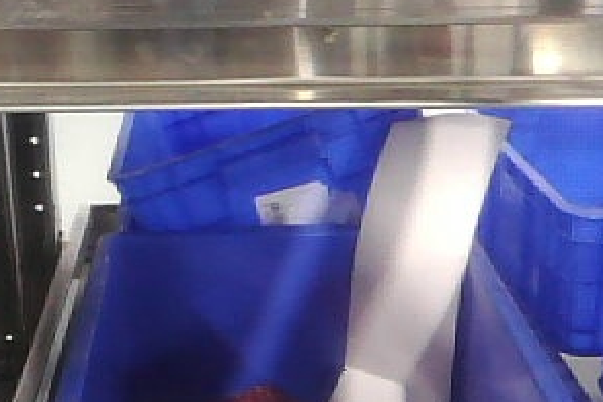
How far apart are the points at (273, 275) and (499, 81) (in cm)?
60.4
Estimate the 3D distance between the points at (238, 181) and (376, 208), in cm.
13.3
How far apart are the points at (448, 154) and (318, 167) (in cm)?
12.7
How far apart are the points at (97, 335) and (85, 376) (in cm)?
6.7
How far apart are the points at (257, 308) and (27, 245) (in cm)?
46.1
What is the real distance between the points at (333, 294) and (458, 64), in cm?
61.3
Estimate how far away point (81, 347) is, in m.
0.782
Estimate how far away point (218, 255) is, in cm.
96.6
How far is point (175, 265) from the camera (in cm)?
97.1
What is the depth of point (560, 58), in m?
0.388
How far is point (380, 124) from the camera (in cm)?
97.8
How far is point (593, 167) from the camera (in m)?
1.436
